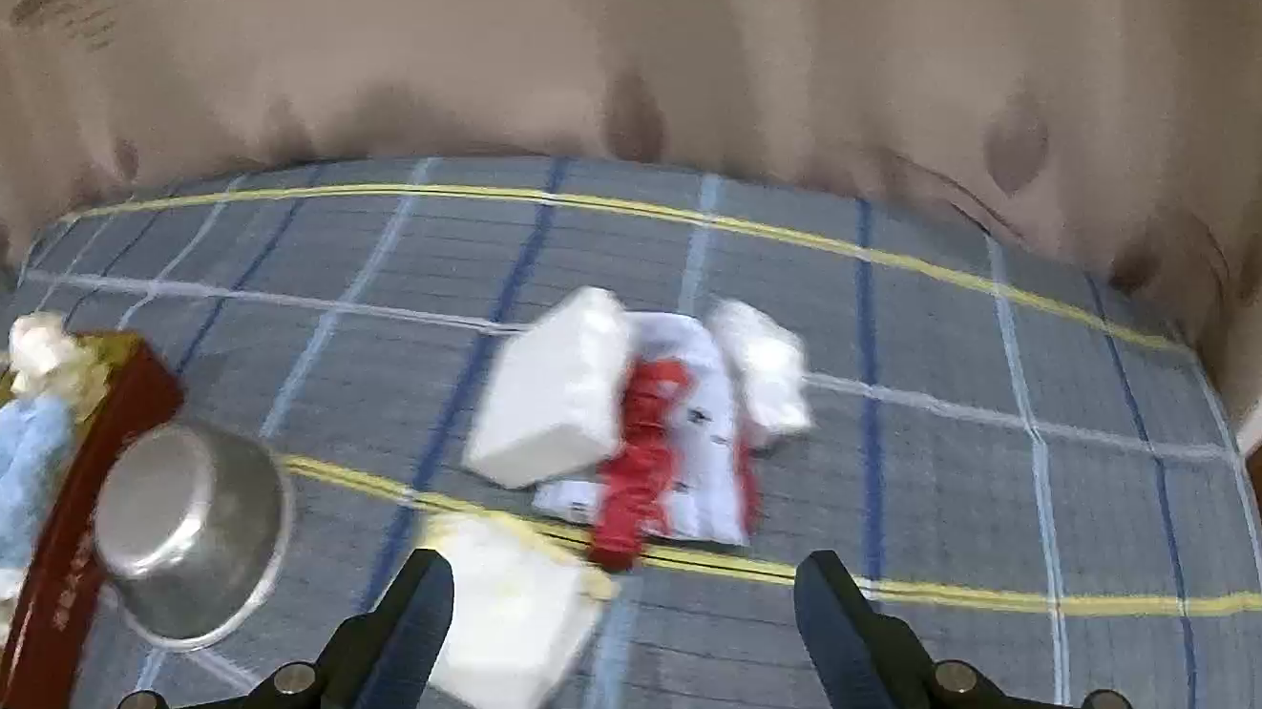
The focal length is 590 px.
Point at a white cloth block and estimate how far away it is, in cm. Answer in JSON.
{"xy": [549, 414], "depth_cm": 21.4}
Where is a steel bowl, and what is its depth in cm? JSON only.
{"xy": [194, 509], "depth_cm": 20.5}
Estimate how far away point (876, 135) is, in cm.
33.9
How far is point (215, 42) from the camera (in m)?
0.32
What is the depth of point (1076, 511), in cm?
24.4
